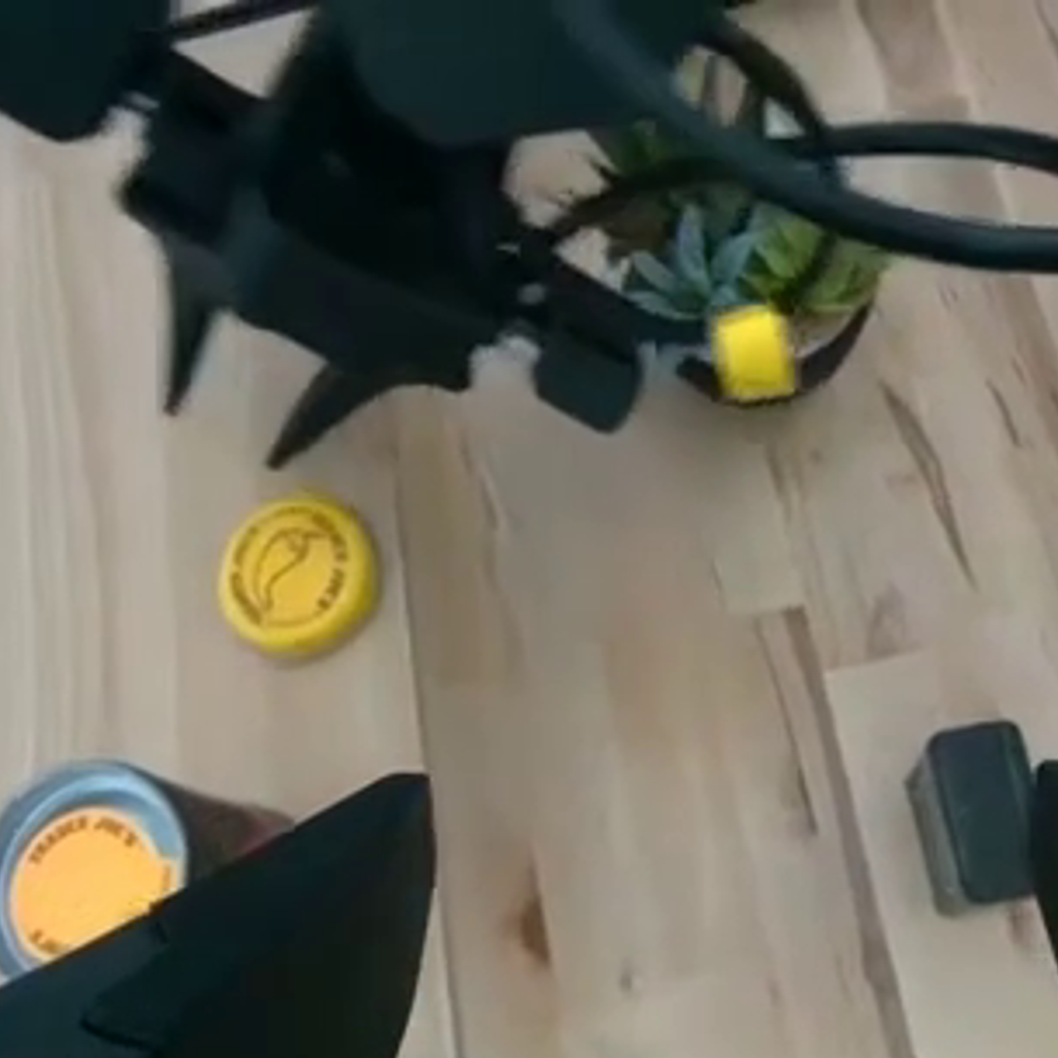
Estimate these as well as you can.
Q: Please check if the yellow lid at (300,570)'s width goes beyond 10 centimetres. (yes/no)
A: No
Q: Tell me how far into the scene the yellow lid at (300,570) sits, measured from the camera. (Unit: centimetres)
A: 33.7
